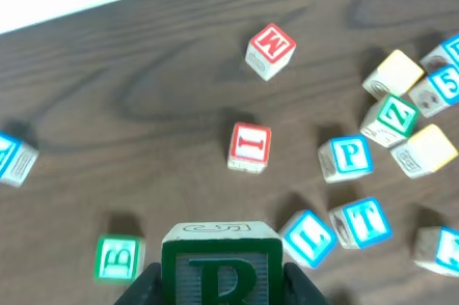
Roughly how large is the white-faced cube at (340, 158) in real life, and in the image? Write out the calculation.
Physical span ≈ 4.0 cm
Opposite edges: (320, 163), (370, 152)
Apparent span = √((370 - 320)² + (163 - 152)²) = 51 px
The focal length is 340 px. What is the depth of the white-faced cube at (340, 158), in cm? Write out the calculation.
Distance = focal length × physical span / apparent span = 340 × 4.0 / 51 = 26.7 cm
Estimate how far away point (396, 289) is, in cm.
27.4
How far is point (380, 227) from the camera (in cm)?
25.4
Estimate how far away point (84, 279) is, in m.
0.262
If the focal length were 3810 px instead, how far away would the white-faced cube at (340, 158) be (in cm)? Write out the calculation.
Distance = focal length × physical span / apparent span = 3810 × 4.0 / 51 = 298.8 cm
